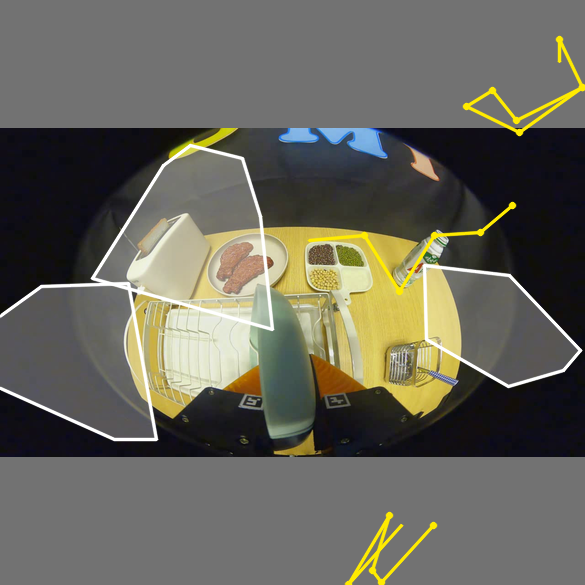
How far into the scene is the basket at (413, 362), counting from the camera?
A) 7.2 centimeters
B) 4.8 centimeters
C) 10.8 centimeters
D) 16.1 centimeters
D
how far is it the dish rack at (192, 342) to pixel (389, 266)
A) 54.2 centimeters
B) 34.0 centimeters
A
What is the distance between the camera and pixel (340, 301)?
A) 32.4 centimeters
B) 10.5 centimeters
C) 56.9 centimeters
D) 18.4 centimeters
D
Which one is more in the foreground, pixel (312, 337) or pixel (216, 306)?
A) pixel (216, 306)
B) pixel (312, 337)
B
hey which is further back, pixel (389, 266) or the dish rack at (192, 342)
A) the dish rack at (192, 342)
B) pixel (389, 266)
B
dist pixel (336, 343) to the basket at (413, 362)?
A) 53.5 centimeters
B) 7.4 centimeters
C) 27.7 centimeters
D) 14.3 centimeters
D
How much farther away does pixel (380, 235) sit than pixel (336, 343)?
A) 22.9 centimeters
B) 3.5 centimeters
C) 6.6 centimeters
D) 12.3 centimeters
A
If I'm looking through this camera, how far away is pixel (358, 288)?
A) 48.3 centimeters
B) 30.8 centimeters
B
